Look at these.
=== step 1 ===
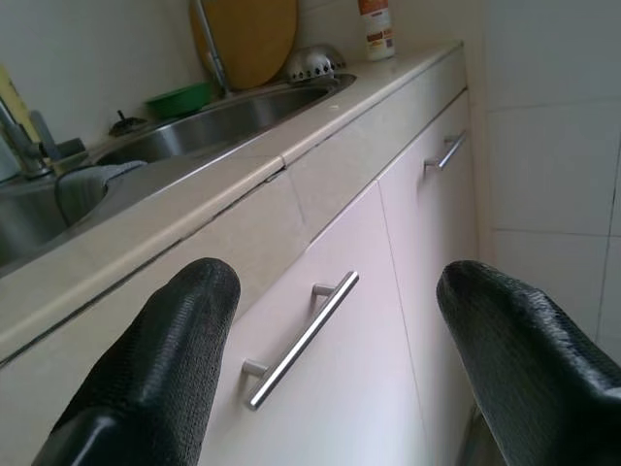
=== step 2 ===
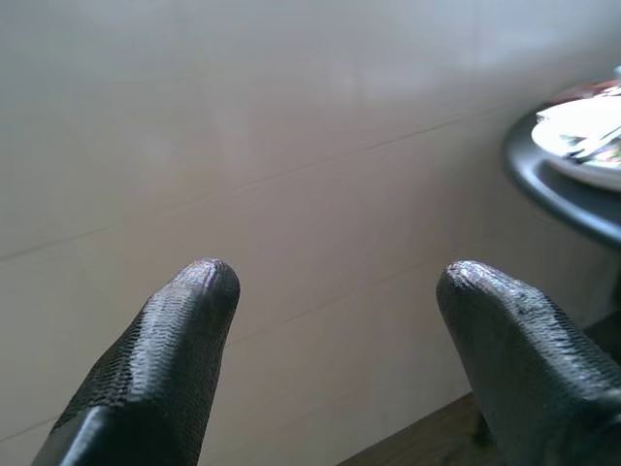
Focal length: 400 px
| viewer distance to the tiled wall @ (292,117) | 0.450 meters |
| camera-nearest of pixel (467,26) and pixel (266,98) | pixel (266,98) |
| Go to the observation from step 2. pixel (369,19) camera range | 0.441 meters |
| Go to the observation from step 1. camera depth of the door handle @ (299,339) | 0.289 meters |
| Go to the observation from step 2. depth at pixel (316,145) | 0.476 meters |
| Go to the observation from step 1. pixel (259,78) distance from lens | 0.828 meters |
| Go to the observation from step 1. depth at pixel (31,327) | 0.167 meters |
